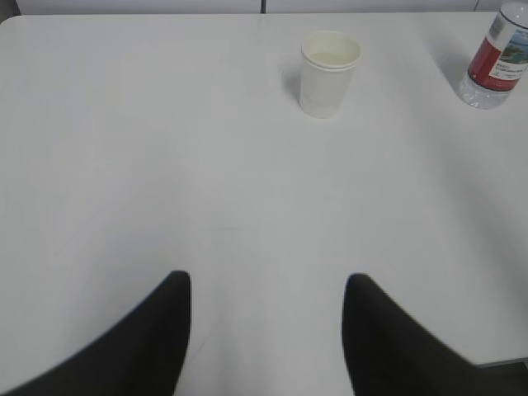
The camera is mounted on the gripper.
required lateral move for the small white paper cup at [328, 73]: right
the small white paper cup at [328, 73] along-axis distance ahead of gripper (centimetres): 36.9
